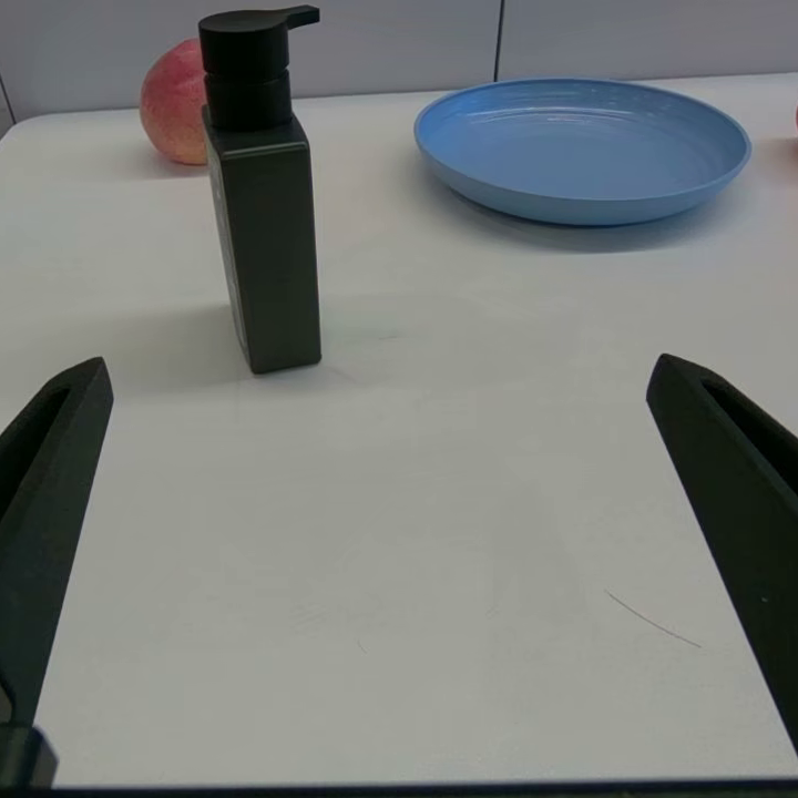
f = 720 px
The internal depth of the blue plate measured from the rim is 2 cm.
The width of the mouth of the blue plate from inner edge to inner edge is 19 cm.
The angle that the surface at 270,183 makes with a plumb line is 1 deg.
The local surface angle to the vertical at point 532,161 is 88 deg.
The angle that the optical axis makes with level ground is 41 deg.
